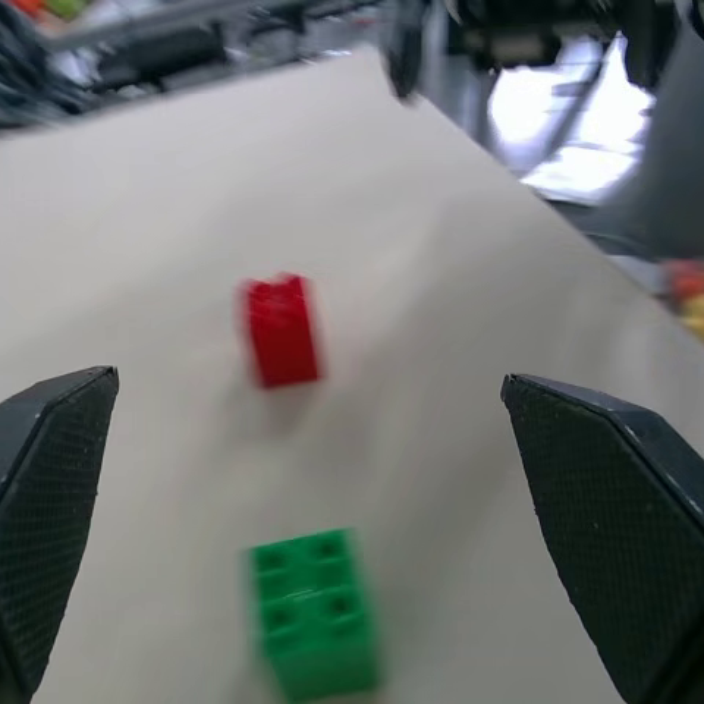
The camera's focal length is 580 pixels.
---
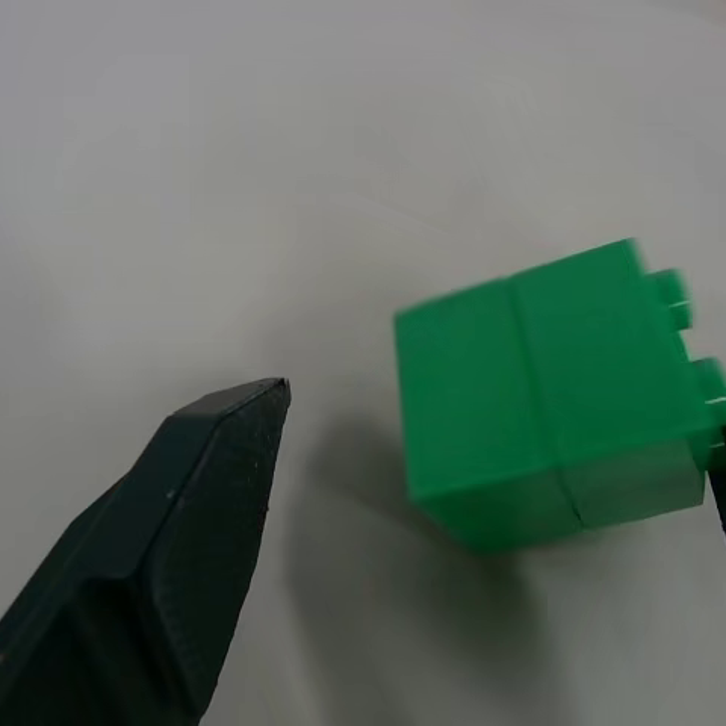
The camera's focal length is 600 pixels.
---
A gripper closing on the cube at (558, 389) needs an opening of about 0.04 metres.
